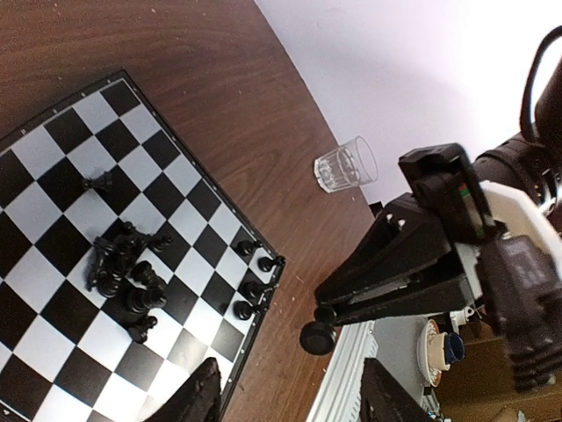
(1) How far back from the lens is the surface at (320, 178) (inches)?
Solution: 20.0
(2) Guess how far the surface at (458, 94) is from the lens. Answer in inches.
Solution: 20.6
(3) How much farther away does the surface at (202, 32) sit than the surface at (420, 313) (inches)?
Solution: 8.6
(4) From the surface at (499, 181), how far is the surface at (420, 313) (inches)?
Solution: 3.3
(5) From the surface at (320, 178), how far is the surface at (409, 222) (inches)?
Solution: 14.8
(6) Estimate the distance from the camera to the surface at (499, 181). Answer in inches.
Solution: 5.2
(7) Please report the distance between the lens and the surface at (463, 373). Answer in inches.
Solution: 86.7
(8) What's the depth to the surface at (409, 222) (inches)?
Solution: 5.5
